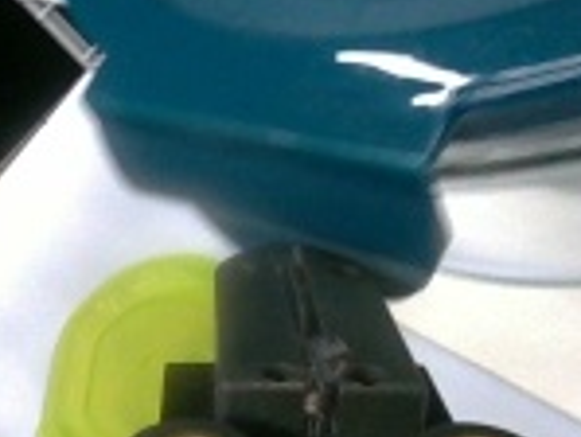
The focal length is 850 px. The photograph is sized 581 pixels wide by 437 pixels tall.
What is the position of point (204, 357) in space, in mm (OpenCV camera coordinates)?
(-36, 57, 344)

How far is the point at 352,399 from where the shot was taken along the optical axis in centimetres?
8.2

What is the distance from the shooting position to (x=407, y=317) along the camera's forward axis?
0.36 meters

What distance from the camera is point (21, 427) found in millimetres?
445

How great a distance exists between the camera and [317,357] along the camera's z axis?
0.09 metres

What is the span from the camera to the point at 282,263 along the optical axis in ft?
0.38

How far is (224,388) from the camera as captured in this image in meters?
0.08

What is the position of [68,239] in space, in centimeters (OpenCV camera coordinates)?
(-13.6, 1.3, 50.9)

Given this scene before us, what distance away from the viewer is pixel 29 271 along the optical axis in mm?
509

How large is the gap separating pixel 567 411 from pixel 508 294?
54mm

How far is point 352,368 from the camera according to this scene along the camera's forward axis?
8.6cm

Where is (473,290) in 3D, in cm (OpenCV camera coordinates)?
(7.4, 3.0, 35.8)

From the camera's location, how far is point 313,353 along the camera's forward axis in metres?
0.09

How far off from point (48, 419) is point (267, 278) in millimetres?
278

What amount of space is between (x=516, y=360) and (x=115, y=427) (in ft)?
0.53

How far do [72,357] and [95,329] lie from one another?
16 mm
